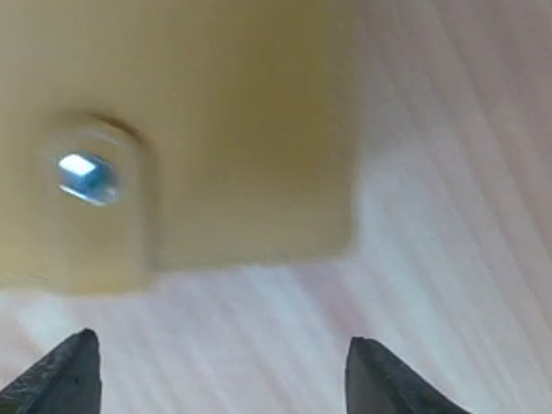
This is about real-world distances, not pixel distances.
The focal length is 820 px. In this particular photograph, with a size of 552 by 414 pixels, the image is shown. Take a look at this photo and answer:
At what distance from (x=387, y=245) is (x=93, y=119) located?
2.87 inches

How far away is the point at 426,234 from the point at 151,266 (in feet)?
0.213

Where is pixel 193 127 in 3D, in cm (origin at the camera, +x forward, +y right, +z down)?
(17.9, -1.8, -1.7)

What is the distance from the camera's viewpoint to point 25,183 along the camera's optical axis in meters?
0.182

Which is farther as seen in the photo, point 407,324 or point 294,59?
point 407,324

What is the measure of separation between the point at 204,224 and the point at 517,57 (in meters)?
0.077

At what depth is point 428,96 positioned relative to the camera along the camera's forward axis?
179 mm

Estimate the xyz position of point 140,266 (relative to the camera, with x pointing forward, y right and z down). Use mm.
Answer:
(192, -32, 14)

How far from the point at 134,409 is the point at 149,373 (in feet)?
0.039

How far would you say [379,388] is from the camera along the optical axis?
11.6cm

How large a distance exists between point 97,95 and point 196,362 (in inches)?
2.80

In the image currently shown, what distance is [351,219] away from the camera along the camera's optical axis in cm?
19.0

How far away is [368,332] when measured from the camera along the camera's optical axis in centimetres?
20.1

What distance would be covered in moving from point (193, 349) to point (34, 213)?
0.168 ft

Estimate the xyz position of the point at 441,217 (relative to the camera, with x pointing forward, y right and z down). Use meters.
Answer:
(0.190, 0.038, 0.003)

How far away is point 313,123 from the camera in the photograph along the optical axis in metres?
0.180

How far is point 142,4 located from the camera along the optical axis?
0.169 m

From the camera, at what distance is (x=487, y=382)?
0.208 meters

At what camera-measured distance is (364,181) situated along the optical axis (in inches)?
7.32

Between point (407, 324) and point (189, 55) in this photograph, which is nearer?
point (189, 55)
